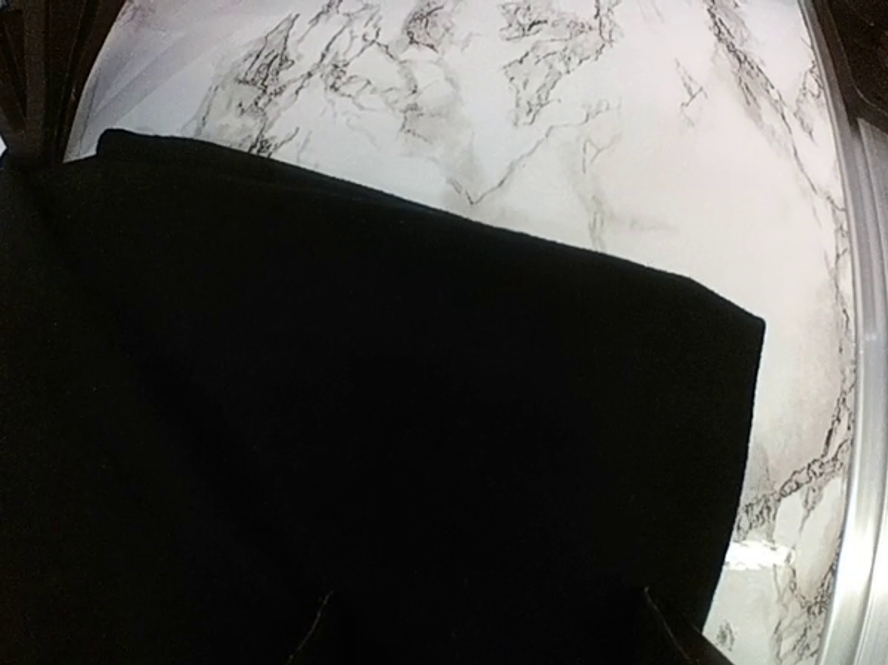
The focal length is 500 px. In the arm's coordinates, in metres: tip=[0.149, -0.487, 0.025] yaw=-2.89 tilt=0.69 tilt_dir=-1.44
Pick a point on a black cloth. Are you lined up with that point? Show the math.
Black cloth: at (302, 394)
Where the gripper would land, going straight down: (487, 621)
Gap right in the picture ≈ -0.041 m
Gap up in the picture ≈ 0.050 m
Picture right, in the arm's axes = (cos(yaw), sin(yaw)) = (cos(-2.89), sin(-2.89)) = (-0.969, -0.249)
Picture up, in the arm's axes = (-sin(yaw), cos(yaw)) = (0.249, -0.969)
Move = gap right * picture right + gap up * picture up = -0.041 * (-0.969, -0.249) + 0.050 * (0.249, -0.969) = (0.052, -0.038) m
Goal = tip + move = (0.149, -0.487) + (0.052, -0.038) = (0.201, -0.525) m
Distance to move = sqrt(0.052^2 + (-0.038)^2) = 0.064 m
Lined up (within 0.02 m)? 0.064 >= 0.02, so no
